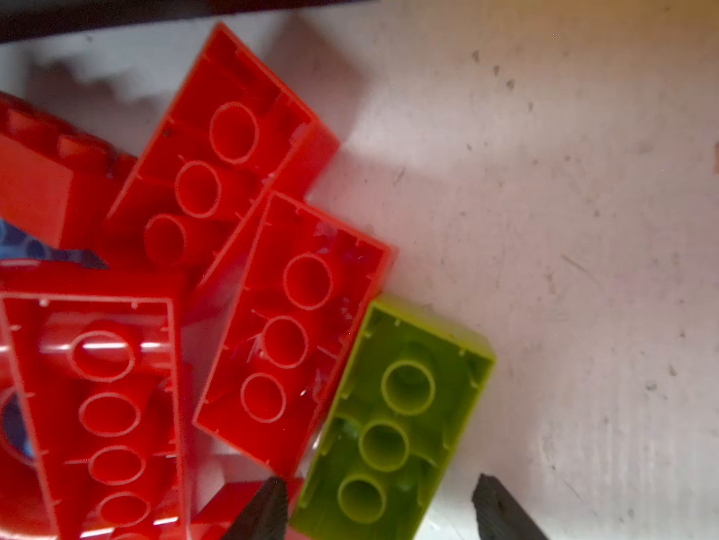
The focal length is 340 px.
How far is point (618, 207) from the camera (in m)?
0.092
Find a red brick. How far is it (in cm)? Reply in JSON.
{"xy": [294, 324], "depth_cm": 9.5}
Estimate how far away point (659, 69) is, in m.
0.086
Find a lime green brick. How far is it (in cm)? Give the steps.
Pixel: (395, 435)
Edge pixels: (330, 409), (448, 463)
Size in the image = √((448 − 330)² + (463 − 409)²) = 130 px
Actual size ≈ 3.3 cm
Distance from the camera = focal length × actual size / size in the image = 340 × 3.3 / 130 = 8.6 cm
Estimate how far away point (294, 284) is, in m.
0.091
